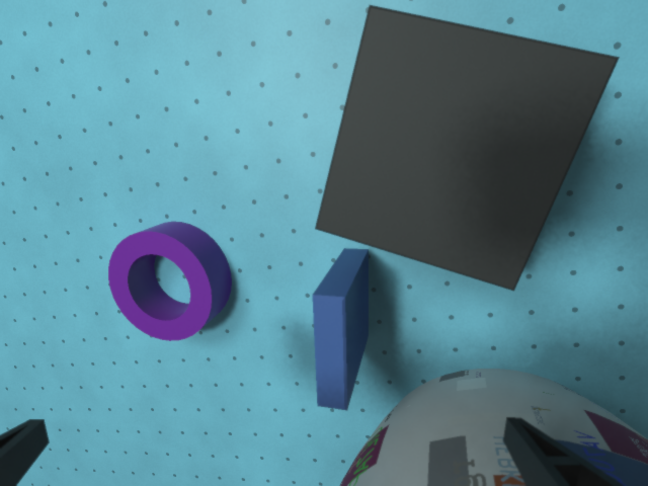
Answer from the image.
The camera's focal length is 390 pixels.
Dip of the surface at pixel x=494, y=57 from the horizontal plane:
0 degrees
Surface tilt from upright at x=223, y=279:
0 degrees
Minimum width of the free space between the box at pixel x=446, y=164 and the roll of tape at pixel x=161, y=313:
2.4 inches
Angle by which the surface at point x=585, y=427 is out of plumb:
11 degrees
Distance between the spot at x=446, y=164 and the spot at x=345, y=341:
2.4 inches
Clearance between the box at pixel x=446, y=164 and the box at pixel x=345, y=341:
0.6 inches
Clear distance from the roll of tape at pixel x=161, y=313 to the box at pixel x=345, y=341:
2.2 inches
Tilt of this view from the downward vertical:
22 degrees
